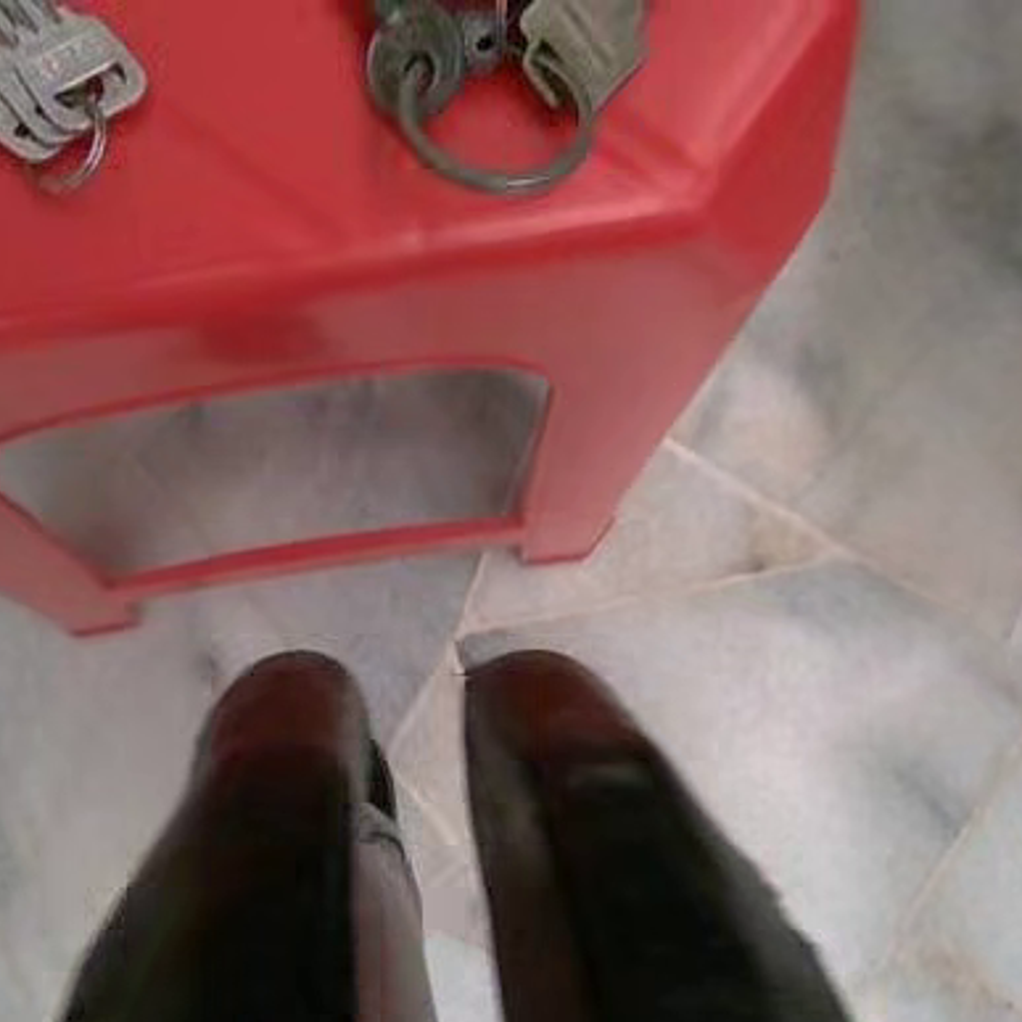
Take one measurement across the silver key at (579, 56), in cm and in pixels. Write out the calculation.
Real size ≈ 2.1 cm
Edges: (524, 56), (643, 56)
Size in the image = 643 - 524 = 119 px
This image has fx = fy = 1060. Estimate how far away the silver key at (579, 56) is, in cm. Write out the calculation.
Depth = focal length * real size / size in the image = 1060 * 2.1 / 119 = 18.7 cm
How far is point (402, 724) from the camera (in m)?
0.63
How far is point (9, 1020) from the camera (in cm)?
64.1
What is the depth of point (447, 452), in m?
0.62
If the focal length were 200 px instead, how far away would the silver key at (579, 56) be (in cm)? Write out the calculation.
Depth = focal length * real size / size in the image = 200 * 2.1 / 119 = 3.5 cm
